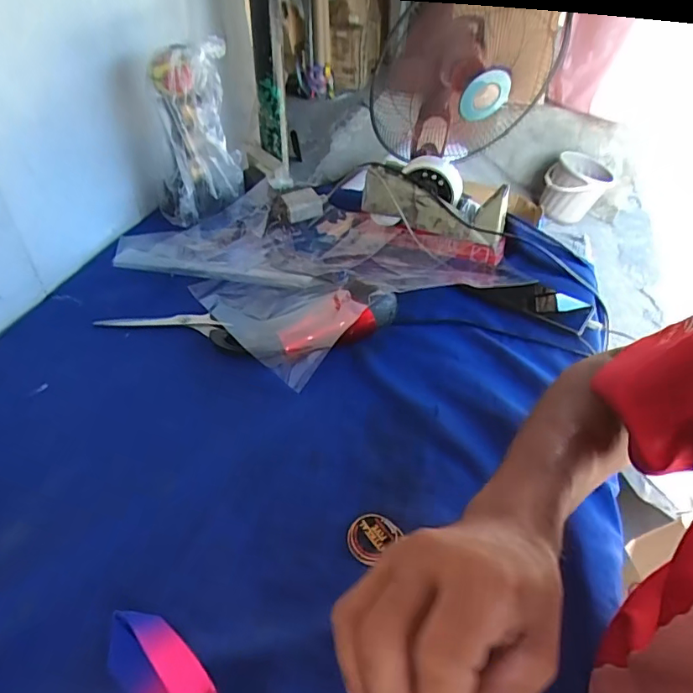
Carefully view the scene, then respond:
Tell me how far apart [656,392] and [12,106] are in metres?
0.65

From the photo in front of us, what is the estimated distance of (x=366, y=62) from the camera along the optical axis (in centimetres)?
208.0

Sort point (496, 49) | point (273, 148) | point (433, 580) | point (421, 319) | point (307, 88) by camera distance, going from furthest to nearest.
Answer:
point (307, 88) → point (496, 49) → point (273, 148) → point (421, 319) → point (433, 580)

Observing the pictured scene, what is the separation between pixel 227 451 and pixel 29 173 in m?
0.40

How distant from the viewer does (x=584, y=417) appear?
1.161 feet

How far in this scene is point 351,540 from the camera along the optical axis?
42.8 cm

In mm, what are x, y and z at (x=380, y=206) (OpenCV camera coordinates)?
(48, -196, 708)

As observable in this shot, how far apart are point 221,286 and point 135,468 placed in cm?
25.5

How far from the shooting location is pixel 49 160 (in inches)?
23.41

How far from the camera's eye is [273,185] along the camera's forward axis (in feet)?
2.61

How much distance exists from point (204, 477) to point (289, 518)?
9.0 cm

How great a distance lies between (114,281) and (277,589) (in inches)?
17.56

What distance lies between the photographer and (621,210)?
240.5 cm

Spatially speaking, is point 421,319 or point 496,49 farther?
point 496,49

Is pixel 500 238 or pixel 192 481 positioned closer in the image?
pixel 192 481

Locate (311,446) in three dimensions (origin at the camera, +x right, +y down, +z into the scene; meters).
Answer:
(-0.035, 0.100, 0.504)

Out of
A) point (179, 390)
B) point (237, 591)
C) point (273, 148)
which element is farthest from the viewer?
point (273, 148)

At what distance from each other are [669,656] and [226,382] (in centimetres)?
42.8

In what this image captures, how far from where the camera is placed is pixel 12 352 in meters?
0.57

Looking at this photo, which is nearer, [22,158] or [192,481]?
[192,481]

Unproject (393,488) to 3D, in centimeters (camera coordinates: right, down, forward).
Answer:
(4.4, 13.5, 47.7)

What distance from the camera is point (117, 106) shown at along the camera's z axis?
0.68m

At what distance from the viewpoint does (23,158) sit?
0.56 m
